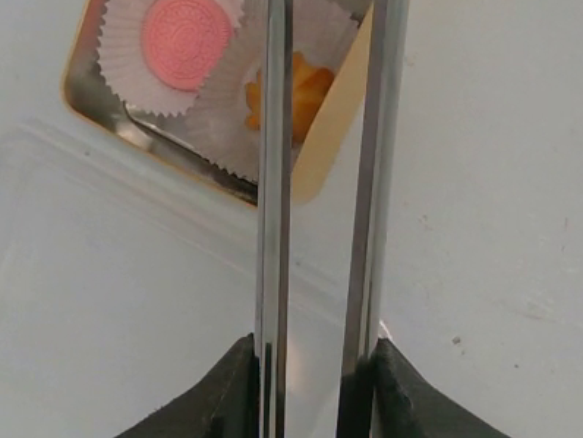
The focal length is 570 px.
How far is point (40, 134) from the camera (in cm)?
31.0
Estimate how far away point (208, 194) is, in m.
0.29
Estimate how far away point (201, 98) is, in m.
0.26
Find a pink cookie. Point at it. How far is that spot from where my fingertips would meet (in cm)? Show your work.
Where the fingertips would meet: at (314, 349), depth ≈ 14.9 cm
Pink cookie: at (188, 28), depth ≈ 26.5 cm
Ahead = object depth - fingertip depth = 26.5 - 14.9 = 11.6 cm
Right of the fingertips ≈ -6.0 cm
Down from the fingertips ≈ -13.6 cm
Distance = sqrt(ahead^2 + right^2 + down^2) = sqrt(11.6^2 + (-6.0)^2 + (-13.6)^2) = 18.9 cm
